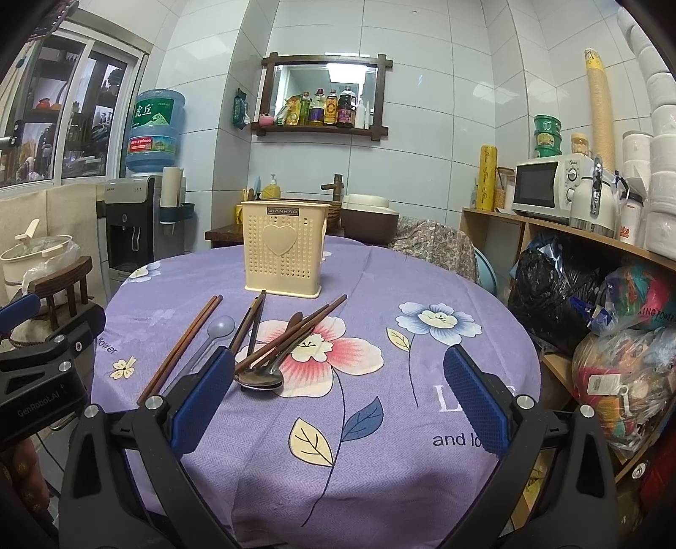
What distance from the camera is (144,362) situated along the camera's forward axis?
0.211 metres

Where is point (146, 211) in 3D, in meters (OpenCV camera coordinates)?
(-0.755, -0.242, 0.802)

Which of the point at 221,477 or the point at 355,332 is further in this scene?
the point at 355,332

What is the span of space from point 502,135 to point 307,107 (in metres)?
1.144

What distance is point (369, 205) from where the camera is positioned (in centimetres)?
94.9

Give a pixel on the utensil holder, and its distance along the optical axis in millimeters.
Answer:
(284,254), 416 millimeters

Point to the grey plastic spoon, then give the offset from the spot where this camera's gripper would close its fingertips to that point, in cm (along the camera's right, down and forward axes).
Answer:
(222, 327), offset (-14.4, 3.2, 16.5)

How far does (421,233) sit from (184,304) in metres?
0.883

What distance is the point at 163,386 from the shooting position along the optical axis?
18.9 centimetres

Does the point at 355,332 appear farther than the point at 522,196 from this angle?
No

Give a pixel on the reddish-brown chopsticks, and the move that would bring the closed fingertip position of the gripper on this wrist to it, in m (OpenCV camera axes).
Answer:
(186, 342), offset (-0.179, 0.046, 0.132)

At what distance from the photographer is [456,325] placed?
1.214ft

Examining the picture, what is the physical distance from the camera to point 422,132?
4.192ft

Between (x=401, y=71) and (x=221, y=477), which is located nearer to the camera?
(x=221, y=477)

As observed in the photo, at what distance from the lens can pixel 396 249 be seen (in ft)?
3.328

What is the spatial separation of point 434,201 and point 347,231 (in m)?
0.681

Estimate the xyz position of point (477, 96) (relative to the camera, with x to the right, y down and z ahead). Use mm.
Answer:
(866, -1098, 1165)

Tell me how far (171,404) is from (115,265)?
1.290 metres

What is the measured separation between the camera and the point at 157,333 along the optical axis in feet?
0.880

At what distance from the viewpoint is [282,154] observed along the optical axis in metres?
1.361
